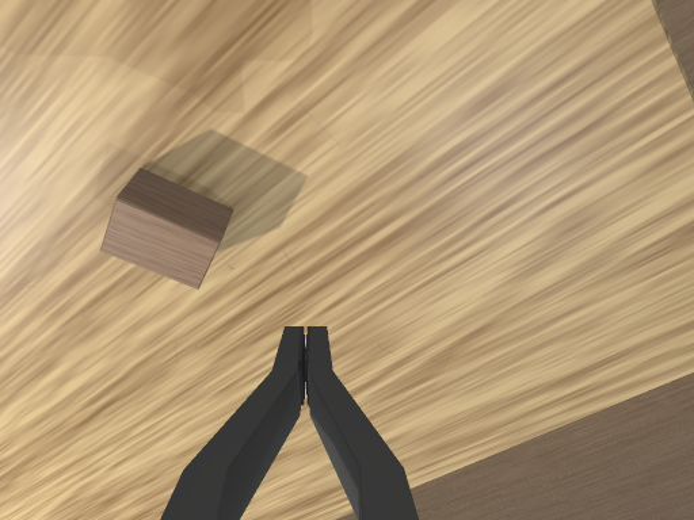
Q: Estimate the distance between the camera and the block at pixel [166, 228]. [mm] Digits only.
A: 231
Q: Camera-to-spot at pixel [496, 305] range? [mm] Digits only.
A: 299
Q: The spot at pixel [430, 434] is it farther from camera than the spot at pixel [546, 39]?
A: Yes.
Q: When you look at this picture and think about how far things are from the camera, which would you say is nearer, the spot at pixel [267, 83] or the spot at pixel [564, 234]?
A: spot at pixel [267, 83]
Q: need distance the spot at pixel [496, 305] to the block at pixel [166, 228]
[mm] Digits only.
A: 192
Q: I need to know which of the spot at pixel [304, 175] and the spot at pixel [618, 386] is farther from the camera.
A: spot at pixel [618, 386]
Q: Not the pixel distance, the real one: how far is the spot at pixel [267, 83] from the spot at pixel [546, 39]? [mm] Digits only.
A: 123
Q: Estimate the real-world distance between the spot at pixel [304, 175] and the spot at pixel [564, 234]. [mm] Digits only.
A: 144
